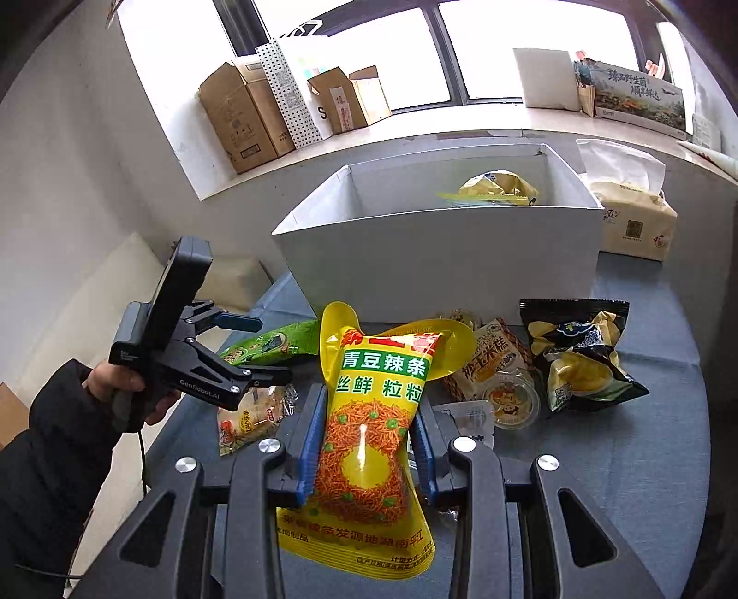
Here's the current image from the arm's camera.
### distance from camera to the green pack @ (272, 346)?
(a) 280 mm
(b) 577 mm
a

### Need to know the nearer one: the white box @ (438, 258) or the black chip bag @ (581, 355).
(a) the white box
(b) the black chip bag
b

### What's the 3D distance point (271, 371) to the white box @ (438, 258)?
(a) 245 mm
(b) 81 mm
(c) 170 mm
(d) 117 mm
c

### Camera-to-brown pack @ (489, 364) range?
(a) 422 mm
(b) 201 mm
b

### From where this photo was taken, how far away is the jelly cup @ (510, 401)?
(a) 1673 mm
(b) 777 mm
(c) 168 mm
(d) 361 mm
c

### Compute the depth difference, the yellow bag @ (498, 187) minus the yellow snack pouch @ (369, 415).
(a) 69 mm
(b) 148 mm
b

